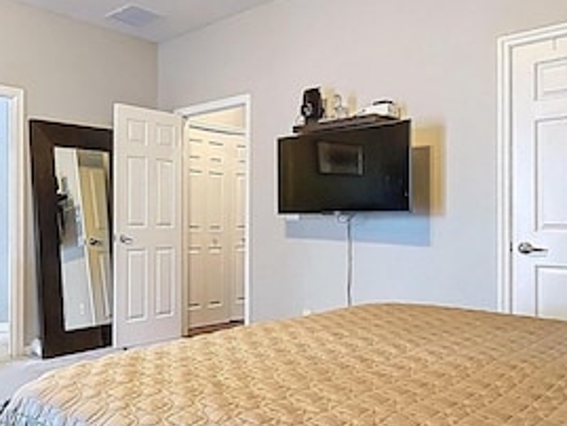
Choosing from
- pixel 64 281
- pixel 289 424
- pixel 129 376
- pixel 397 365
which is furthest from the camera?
pixel 64 281

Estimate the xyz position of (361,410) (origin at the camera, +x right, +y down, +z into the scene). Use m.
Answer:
(0.13, 0.37, 1.14)

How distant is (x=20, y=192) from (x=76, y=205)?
1.78ft

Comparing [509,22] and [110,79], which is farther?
[110,79]

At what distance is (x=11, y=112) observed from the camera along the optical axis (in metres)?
4.23

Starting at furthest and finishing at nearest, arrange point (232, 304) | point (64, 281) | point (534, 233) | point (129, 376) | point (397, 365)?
point (232, 304) > point (64, 281) > point (534, 233) > point (397, 365) > point (129, 376)

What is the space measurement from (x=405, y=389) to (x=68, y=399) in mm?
705

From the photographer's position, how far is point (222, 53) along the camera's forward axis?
16.4 ft

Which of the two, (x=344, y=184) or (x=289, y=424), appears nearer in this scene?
(x=289, y=424)

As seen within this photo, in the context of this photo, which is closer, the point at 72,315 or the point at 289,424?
the point at 289,424

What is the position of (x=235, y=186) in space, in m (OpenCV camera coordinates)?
(-0.60, -0.29, 6.55)

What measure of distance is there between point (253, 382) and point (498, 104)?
9.53ft

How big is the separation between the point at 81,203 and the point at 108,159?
49 cm

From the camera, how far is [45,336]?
13.7 ft

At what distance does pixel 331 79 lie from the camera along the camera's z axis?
14.3ft

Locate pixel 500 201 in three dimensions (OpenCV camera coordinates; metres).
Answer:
(1.18, -0.07, 3.69)

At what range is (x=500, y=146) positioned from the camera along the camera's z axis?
12.1 ft

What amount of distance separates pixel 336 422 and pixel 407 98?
10.7 feet

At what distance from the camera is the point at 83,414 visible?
1.06 m

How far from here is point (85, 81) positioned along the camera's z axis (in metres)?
4.74

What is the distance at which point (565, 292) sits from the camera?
3.51 metres

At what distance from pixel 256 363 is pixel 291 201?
292cm

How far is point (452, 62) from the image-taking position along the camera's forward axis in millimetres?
3866
